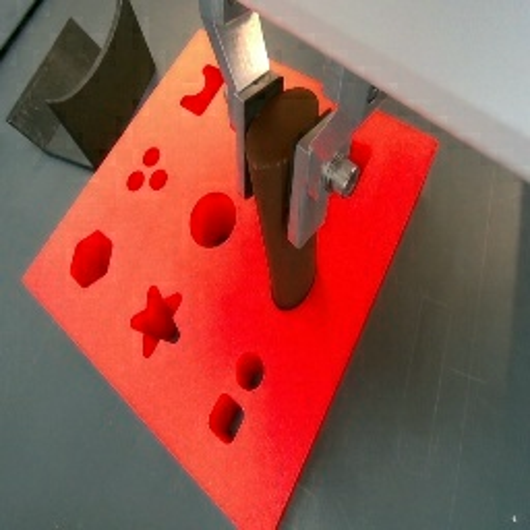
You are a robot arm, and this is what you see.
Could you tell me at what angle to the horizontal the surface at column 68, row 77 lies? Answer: Approx. 57°.
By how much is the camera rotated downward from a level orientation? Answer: Approx. 64°.
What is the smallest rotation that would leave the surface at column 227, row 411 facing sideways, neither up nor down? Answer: Approx. 4°.
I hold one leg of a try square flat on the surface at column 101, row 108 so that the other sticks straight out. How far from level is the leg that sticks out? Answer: Approx. 0°.
